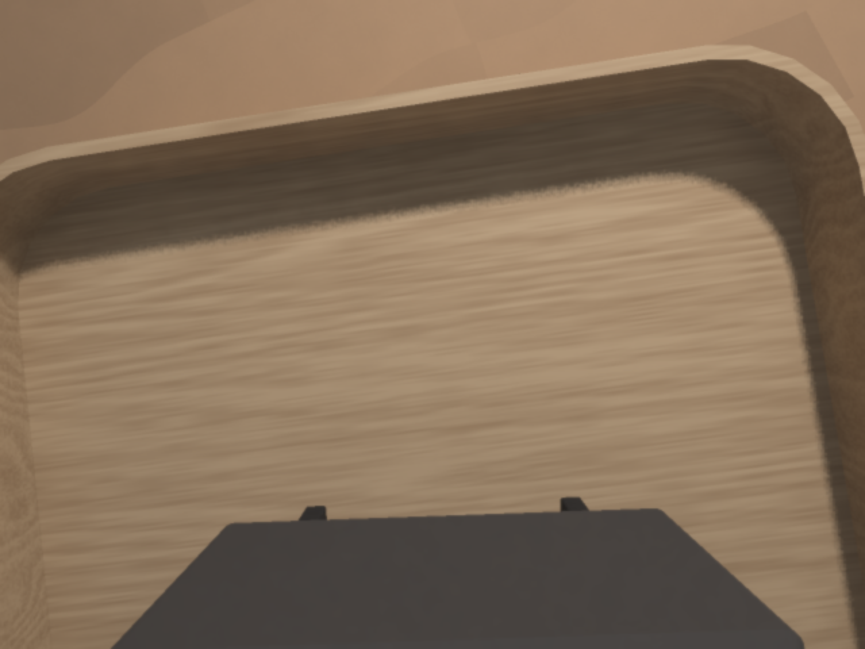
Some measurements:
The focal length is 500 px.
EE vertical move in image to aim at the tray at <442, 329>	Up.
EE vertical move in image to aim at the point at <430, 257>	Up.
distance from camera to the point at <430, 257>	18.6 cm.
